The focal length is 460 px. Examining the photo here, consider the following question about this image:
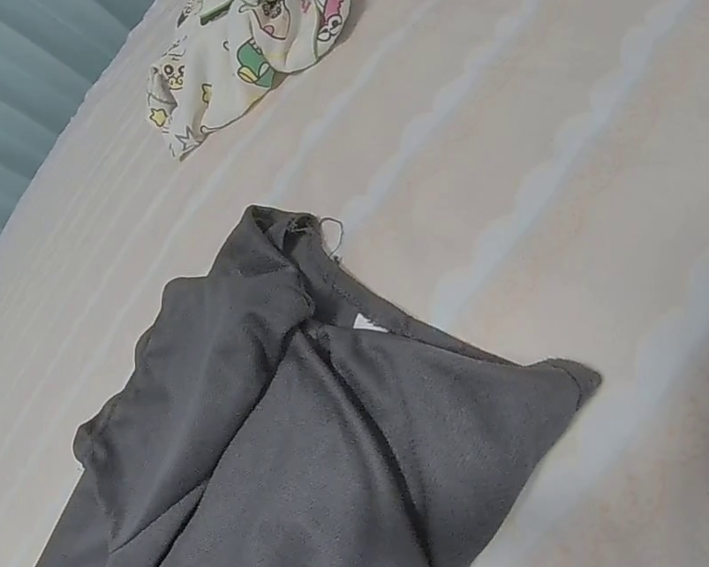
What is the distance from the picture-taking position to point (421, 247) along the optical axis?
20.0 cm

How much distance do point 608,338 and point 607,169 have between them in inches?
2.71

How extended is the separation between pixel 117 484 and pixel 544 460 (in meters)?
0.227

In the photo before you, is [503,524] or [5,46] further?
[5,46]

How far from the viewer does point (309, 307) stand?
19.6cm

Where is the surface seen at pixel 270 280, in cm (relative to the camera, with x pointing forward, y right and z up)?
(21.1, -3.9, 0.2)

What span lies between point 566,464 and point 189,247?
0.277m

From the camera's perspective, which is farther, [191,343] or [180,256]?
[180,256]

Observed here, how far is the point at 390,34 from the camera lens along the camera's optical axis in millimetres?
296

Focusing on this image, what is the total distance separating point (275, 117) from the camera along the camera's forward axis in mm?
332

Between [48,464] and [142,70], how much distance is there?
2.253 ft

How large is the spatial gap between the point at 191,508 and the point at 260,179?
0.686ft

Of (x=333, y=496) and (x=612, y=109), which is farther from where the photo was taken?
(x=612, y=109)

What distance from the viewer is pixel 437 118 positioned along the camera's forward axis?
233 millimetres

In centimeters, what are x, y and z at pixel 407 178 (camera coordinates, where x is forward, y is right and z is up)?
(22.5, 2.6, 5.1)

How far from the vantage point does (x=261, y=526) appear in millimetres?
162

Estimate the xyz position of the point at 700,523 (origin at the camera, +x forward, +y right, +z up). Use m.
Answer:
(0.099, 0.097, -0.060)

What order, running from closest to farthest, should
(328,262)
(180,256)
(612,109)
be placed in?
(612,109) → (328,262) → (180,256)

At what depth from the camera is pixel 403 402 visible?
0.159 meters

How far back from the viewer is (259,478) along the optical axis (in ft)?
0.577

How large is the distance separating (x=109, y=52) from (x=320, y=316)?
5.158ft

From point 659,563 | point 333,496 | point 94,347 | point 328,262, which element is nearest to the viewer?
point 659,563

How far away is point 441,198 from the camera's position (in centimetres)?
20.7
